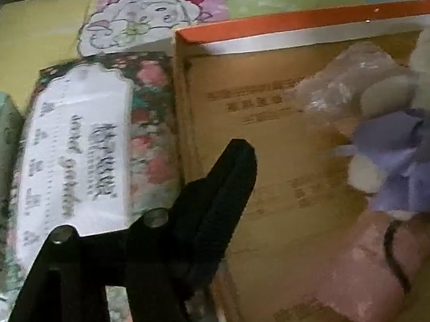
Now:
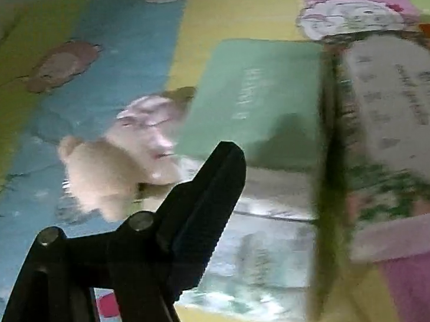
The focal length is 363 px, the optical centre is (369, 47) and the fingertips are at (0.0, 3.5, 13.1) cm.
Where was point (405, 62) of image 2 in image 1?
[87, 110]
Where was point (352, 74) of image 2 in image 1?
[31, 131]
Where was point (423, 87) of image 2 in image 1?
[88, 153]
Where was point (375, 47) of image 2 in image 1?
[65, 88]
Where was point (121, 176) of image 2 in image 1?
out of view
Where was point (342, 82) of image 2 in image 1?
[21, 142]
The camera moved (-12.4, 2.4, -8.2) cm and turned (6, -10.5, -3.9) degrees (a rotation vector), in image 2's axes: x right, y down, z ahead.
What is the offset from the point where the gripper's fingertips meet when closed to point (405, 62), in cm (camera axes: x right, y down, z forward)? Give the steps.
Same point in image 1: (87, 110)
Lens distortion: too large to triangulate
Estimated depth: about 22.1 cm
Right of the camera = (x - centre x) * depth / focal length = (405 - 369) * 22.1 / 363 = 2.2 cm
Down from the camera = (y - centre y) * depth / focal length = (62 - 47) * 22.1 / 363 = 0.9 cm
Offset = (right, down, depth) - fingertips = (2.2, 0.9, 22.1) - (0.0, 3.5, 13.1) = (2.2, -2.6, 9.0) cm
Is that point where the fingertips would close? no
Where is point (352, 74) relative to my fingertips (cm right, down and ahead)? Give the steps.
Same point in image 1: (31, 131)
Lens distortion: too large to triangulate
Estimated depth: about 20.9 cm
Right of the camera = (x - centre x) * depth / focal length = (352 - 369) * 20.9 / 363 = -1.0 cm
Down from the camera = (y - centre y) * depth / focal length = (74 - 47) * 20.9 / 363 = 1.6 cm
Offset = (right, down, depth) - fingertips = (-1.0, 1.6, 20.9) - (0.0, 3.5, 13.1) = (-1.0, -1.9, 7.8) cm
Is that point where the fingertips would close? no
